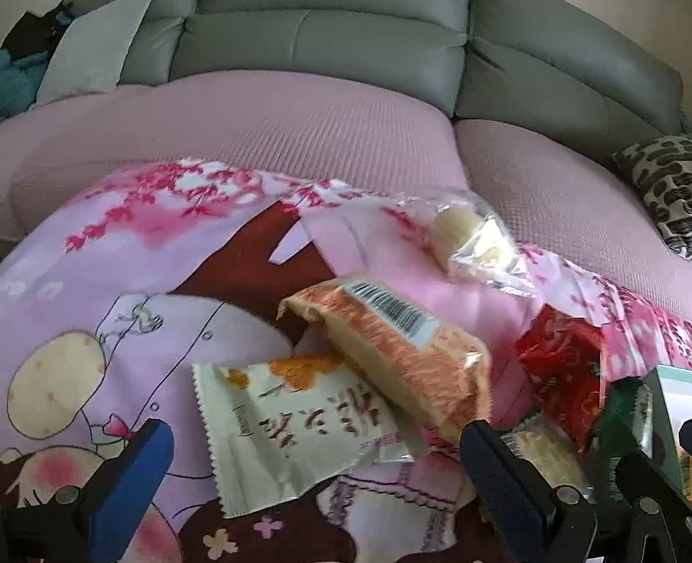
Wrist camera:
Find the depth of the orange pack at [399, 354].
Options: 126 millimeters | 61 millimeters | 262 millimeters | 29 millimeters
126 millimeters
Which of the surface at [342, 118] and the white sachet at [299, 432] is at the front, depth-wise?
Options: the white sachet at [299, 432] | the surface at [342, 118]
the white sachet at [299, 432]
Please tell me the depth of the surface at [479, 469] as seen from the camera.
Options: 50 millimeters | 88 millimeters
88 millimeters
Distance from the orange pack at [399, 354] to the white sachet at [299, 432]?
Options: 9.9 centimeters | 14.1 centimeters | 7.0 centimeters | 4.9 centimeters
4.9 centimeters
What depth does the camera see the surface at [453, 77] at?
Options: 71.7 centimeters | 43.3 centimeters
71.7 centimeters
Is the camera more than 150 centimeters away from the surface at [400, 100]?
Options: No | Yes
No
